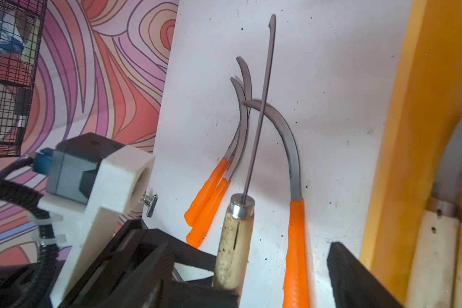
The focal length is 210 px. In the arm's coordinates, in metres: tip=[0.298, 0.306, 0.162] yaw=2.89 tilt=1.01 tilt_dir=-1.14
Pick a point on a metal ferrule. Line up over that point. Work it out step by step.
Metal ferrule: pixel (446, 209)
Spot straight below the gripper: (365, 224)
Error right in the image ≈ 0.062 m
Error up in the image ≈ 0.017 m
Image right, in the arm's axes = (cos(yaw), sin(yaw)) = (cos(2.89), sin(2.89)) = (-0.969, 0.249)
Image up, in the arm's axes = (-sin(yaw), cos(yaw)) = (-0.249, -0.969)
Move = error right · image right + error up · image up = 0.062 · (-0.969, 0.249) + 0.017 · (-0.249, -0.969) = (-0.064, -0.001) m
Target = tip + move = (0.298, 0.306) + (-0.064, -0.001) = (0.234, 0.305) m
Length of the move = √((-0.064)² + (-0.001)²) = 0.064 m
Lined up before moving (within 0.02 m)? 0.064 ≥ 0.02, so no
